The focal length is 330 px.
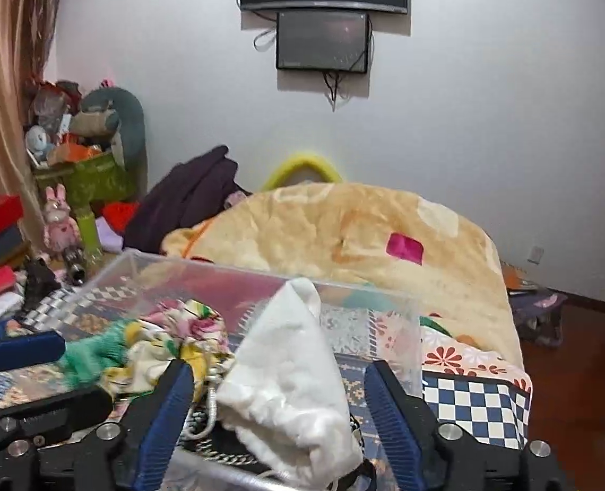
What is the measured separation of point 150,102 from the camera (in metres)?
1.529

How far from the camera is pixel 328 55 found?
4.050 feet

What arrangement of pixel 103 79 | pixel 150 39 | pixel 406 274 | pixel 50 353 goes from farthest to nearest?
pixel 103 79
pixel 150 39
pixel 406 274
pixel 50 353

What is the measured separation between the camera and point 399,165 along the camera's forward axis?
146.0cm

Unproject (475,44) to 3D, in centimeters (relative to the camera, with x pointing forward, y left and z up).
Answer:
(111.8, -78.1, 92.3)

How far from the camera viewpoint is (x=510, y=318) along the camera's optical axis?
0.559 metres

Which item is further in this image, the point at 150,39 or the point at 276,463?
the point at 150,39

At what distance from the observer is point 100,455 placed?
0.054 meters

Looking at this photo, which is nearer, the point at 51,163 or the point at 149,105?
the point at 51,163

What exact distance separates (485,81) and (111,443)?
5.386 feet

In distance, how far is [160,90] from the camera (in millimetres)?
1493

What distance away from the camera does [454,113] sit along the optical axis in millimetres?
1293

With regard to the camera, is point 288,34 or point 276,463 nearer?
point 276,463

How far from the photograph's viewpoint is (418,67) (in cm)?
123.9

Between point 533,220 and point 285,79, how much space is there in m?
1.400

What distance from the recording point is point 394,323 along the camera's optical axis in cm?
24.3

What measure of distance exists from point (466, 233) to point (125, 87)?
180.0 cm

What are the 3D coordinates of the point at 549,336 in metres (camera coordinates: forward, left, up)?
(1.166, -1.165, -0.371)

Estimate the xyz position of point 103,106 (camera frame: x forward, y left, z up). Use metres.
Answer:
(1.434, 1.049, 0.797)

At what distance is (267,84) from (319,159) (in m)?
0.438

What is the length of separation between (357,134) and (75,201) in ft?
4.523

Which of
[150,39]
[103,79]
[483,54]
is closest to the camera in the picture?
[483,54]

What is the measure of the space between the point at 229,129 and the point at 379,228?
110.6cm
